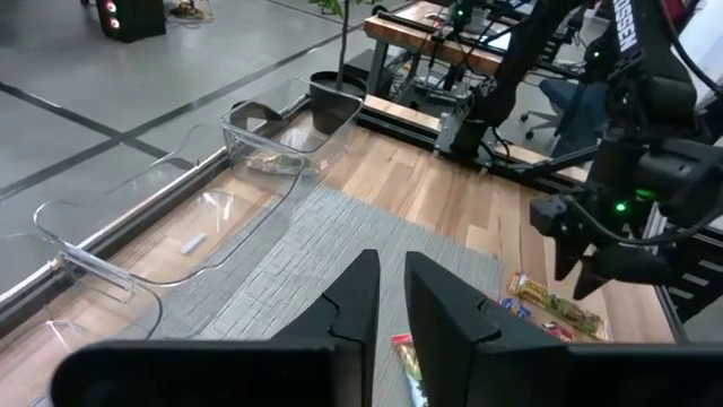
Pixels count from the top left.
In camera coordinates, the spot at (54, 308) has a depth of 374 millimetres.
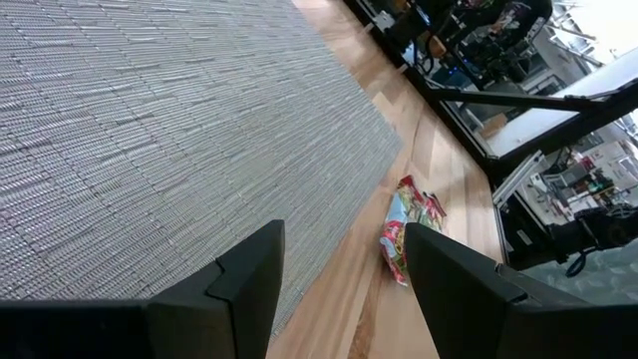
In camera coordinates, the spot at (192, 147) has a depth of 199 millimetres.
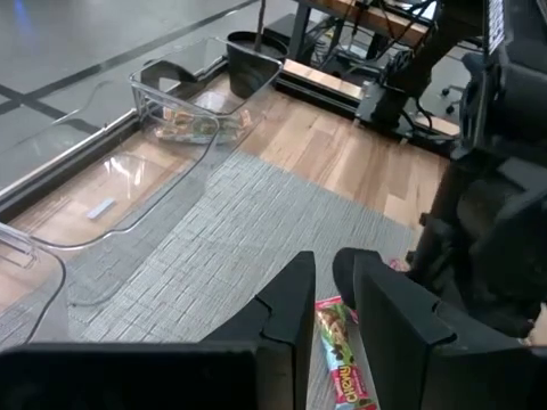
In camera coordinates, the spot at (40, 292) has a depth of 384 millimetres.
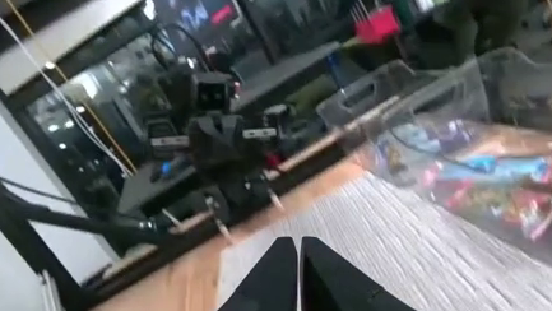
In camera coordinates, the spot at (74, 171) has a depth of 3549 millimetres.
